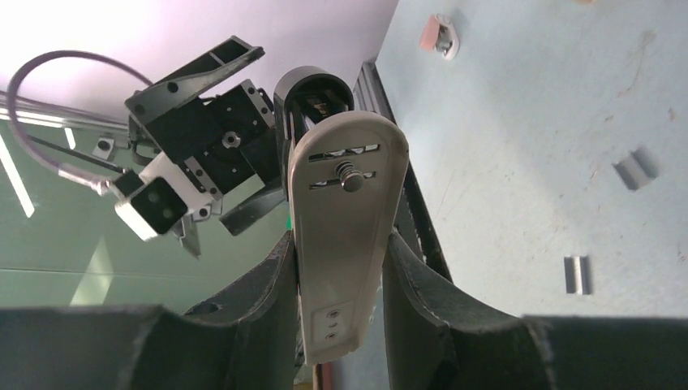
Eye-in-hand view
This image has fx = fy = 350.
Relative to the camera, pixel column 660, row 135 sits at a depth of 8.2 in.
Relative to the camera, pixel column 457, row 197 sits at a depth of 15.8 in.
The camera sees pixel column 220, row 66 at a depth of 10.2 in.
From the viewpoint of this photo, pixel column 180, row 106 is 10.6 in away.
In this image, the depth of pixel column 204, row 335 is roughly 1.8 in.
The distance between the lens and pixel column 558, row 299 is 10.2 in.
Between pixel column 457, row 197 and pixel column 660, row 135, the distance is 8.1 in.
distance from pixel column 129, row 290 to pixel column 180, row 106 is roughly 71.0 in
